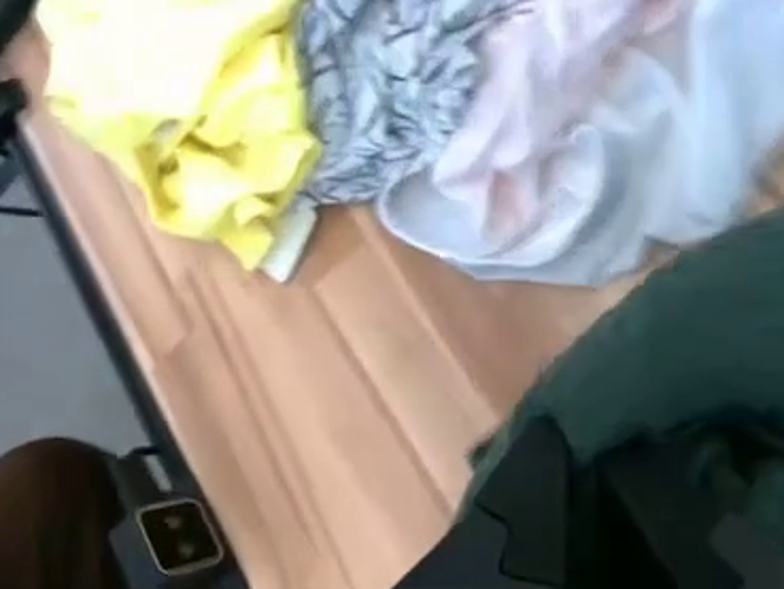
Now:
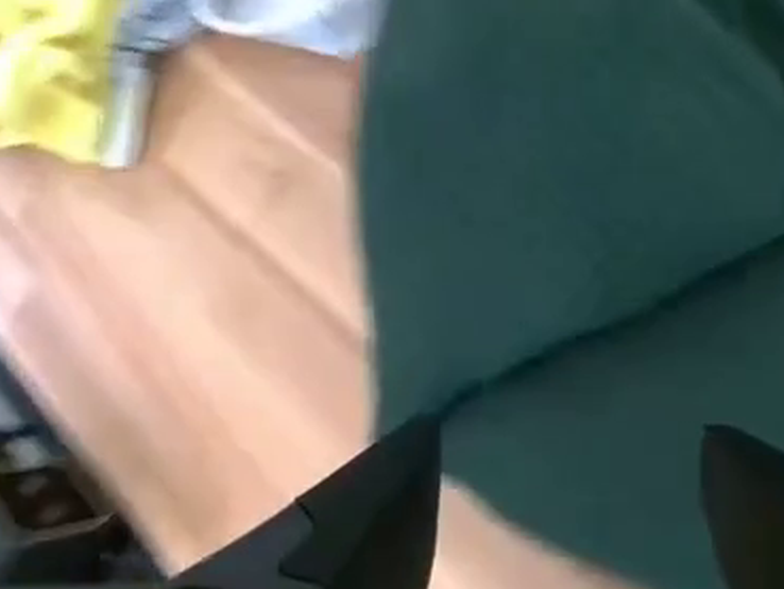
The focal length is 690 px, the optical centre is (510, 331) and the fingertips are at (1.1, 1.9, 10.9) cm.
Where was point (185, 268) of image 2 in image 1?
[314, 382]
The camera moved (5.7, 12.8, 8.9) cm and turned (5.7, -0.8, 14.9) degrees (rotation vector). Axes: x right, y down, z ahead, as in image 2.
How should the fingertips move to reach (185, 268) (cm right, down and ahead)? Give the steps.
Match in image 1: (314, 382)
Lens distortion: small
With the camera's turn undone = (314, 382) rotated by (-5.7, 0.8, -14.9) degrees = (350, 499)
Disparity in y = 499 - 268 = 231 px
Pixels from centre = 499 - 331 = 168 px
Depth = (focal length * move down - pixels from centre * move ahead) / disparity = (690 * 12.8 - 168 * 8.9) / 231 = (8832 - 1495.2) / 231 = 7336.8 / 231 = 31.8 cm
Right of the camera = (x - centre x) * depth / focal length = (185 - 510) * 31.8 / 690 = -15.0 cm
Down from the camera = (y - centre y) * depth / focal length = (268 - 331) * 31.8 / 690 = -2.9 cm
From the fingertips = (right, down, depth) - fingertips = (-15.0, -2.9, 31.8) - (1.1, 1.9, 10.9) = (-16.1, -4.8, 20.9) cm
Between the fingers? no
